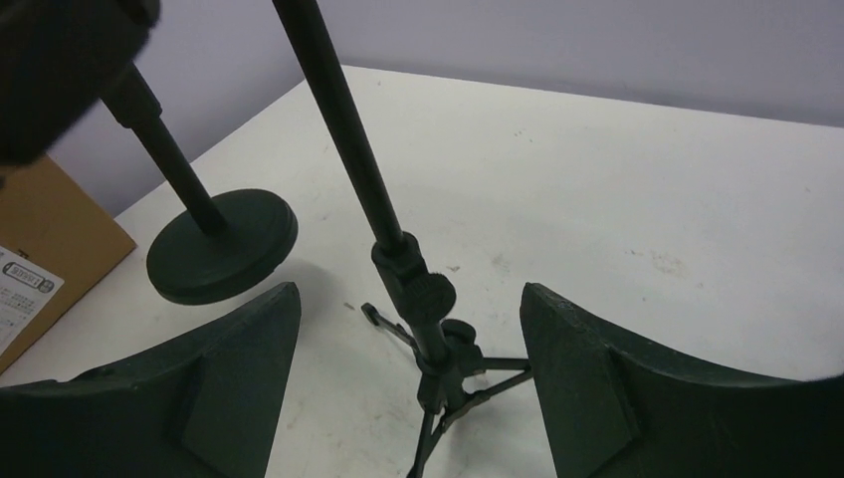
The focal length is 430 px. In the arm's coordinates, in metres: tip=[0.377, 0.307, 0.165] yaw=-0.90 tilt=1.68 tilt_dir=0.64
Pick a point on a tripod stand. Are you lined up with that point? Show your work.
Tripod stand: pixel (452, 360)
Going straight down, the gripper lands at: (416, 308)
Gap right in the image ≈ 0.002 m
Gap up in the image ≈ 0.023 m, after correcting for the viewing angle (in raw pixels, the point is below the landing spot)
Image right, in the arm's axes = (cos(yaw), sin(yaw)) = (cos(-0.90), sin(-0.90)) = (0.622, -0.783)
Image up, in the arm's axes = (-sin(yaw), cos(yaw)) = (0.783, 0.622)
Move = gap right * image right + gap up * image up = 0.002 * (0.622, -0.783) + 0.023 * (0.783, 0.622) = (0.019, 0.013) m
Target = tip + move = (0.377, 0.307) + (0.019, 0.013) = (0.396, 0.320) m
Length of the move = sqrt(0.019^2 + 0.013^2) = 0.023 m
Lined up (within 0.02 m)? 0.023 >= 0.02, so no
